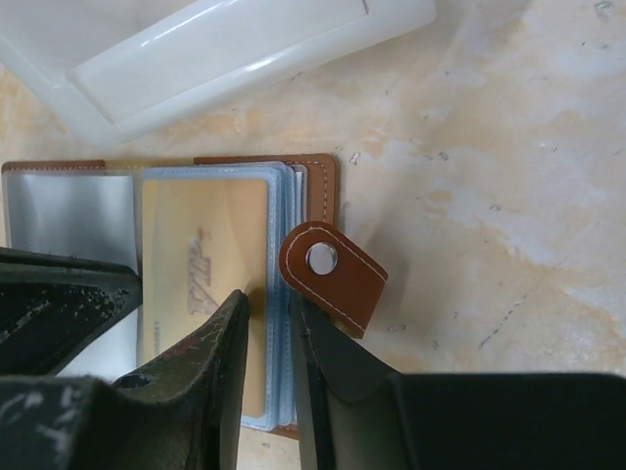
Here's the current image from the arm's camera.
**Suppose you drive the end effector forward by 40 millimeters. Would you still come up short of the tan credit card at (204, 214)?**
No

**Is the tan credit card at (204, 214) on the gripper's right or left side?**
My answer: left.

